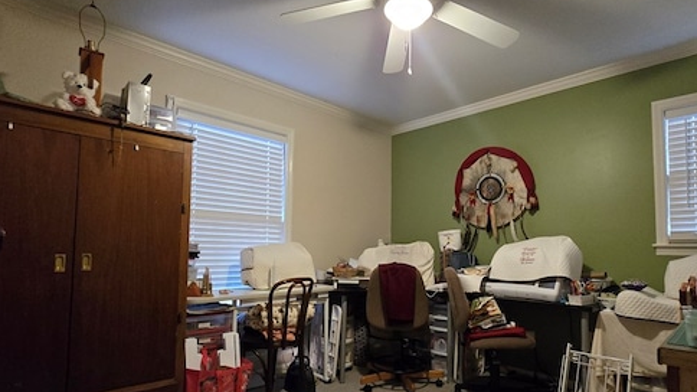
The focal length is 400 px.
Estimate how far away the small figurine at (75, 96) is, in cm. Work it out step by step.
Opposite edges: (54, 101), (97, 102)
Physical size ≈ 23.4 cm
Size in pixels = √((97 − 54)² + (102 − 101)²) = 43 px
Distance from the camera = focal length × physical size ÷ size in pixels = 400 × 23.4 ÷ 43 = 217.7 cm
